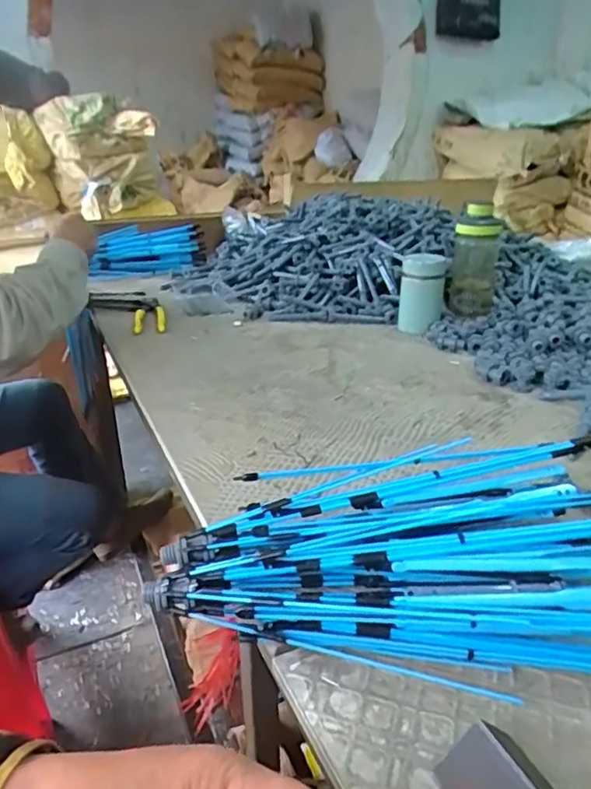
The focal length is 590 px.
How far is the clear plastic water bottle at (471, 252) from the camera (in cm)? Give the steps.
Edge pixels: (483, 203), (466, 316)
True size ≈ 18.2 cm
Apparent size = √((483 − 466)² + (316 − 203)²) = 114 px
Depth = focal length × true size / apparent size = 590 × 18.2 / 114 = 94.2 cm
